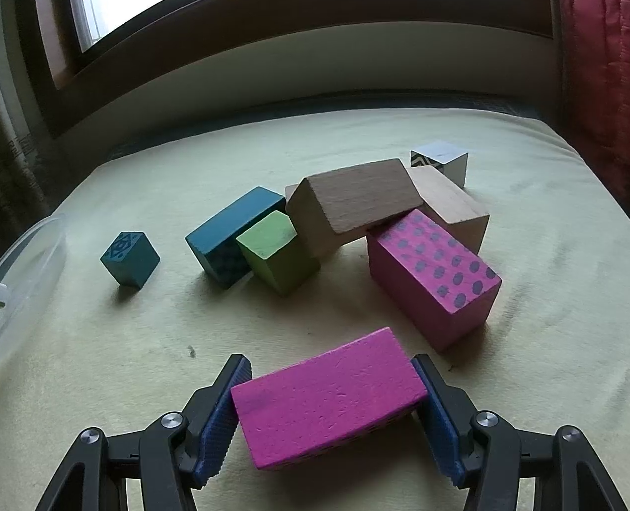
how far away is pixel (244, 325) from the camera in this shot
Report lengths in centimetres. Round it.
15
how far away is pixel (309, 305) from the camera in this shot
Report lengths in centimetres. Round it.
15
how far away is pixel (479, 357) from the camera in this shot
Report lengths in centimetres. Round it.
11
